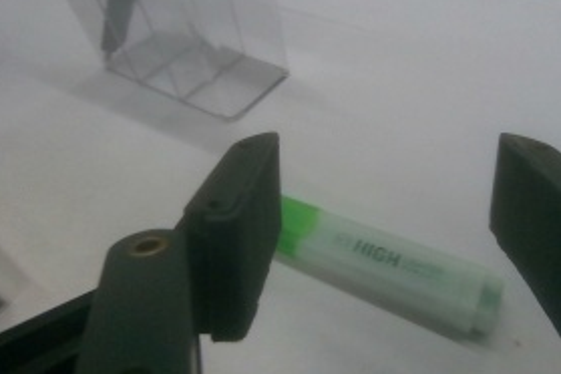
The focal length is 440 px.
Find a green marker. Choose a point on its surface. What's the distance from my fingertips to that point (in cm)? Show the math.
Where the fingertips would meet: pixel (381, 160), depth ≈ 11.2 cm
Green marker: pixel (427, 280), depth ≈ 16.5 cm
Ahead = object depth - fingertip depth = 16.5 - 11.2 = 5.3 cm
Right of the fingertips ≈ 2.1 cm
Down from the fingertips ≈ 4.9 cm
Straight-line distance = √(ahead² + right² + down²) = √(5.3² + 2.1² + 4.9²) = 7.5 cm
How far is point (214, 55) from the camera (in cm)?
22.9
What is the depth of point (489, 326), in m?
0.160
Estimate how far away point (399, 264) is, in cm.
17.1
